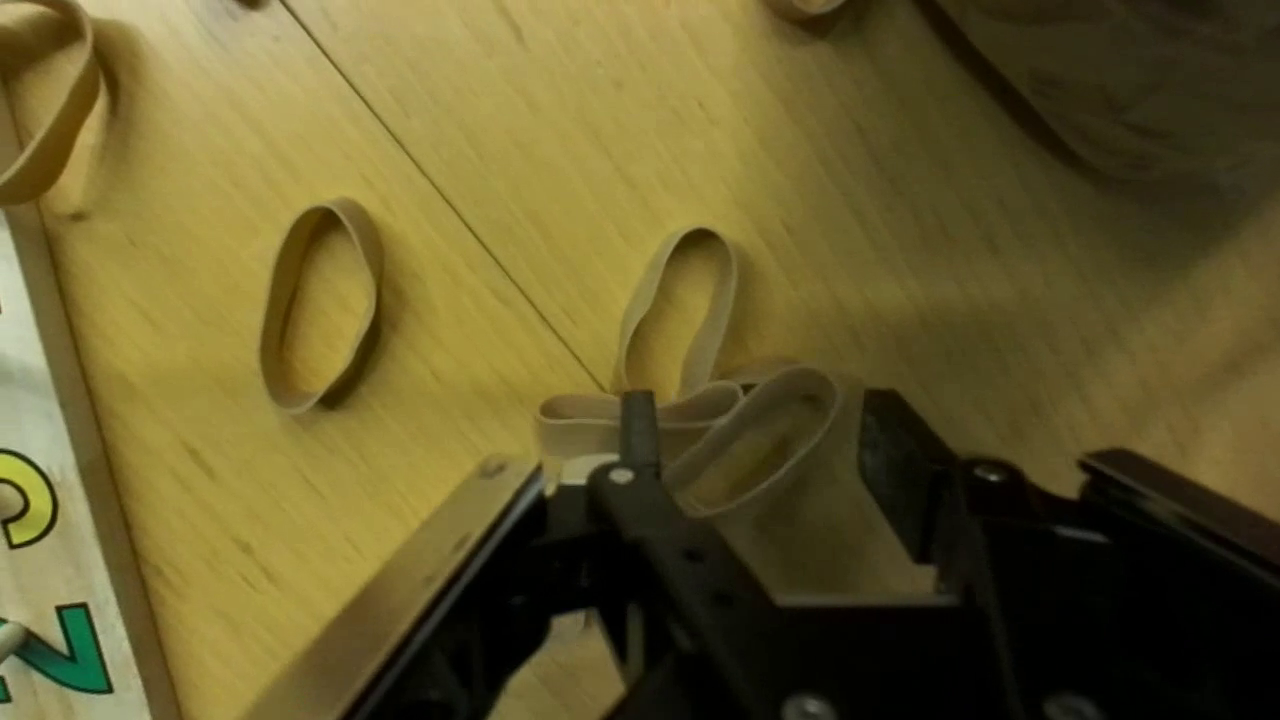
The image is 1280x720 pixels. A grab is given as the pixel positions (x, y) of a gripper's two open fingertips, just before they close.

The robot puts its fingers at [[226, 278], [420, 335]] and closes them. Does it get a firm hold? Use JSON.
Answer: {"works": true}

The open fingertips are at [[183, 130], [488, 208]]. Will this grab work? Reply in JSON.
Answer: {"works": false, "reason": "slips"}

